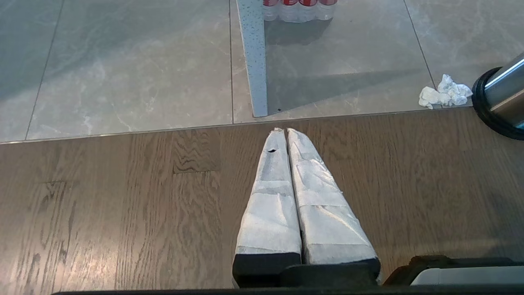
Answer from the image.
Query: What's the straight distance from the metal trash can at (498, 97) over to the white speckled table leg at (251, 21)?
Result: roughly 0.718 meters
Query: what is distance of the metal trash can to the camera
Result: roughly 0.719 meters
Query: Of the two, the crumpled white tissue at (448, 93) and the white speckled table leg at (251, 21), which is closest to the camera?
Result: the white speckled table leg
